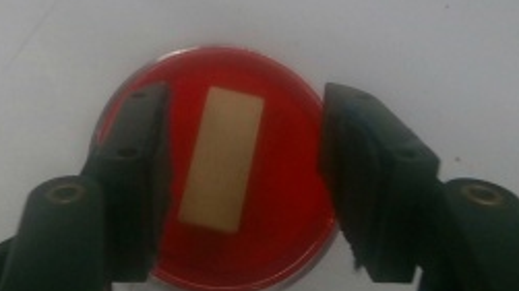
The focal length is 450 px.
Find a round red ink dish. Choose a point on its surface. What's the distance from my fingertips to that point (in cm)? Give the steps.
Where the fingertips would meet: pixel (245, 133), depth ≈ 11.2 cm
Round red ink dish: pixel (216, 263), depth ≈ 12.7 cm
Forward = object depth - fingertip depth = 12.7 - 11.2 = 1.5 cm
Right of the fingertips ≈ -0.7 cm
Down from the fingertips ≈ 3.8 cm
Straight-line distance = √(forward² + right² + down²) = √(1.5² + (-0.7)² + 3.8²) = 4.1 cm
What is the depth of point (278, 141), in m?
0.14
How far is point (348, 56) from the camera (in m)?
0.17
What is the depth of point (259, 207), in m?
0.13
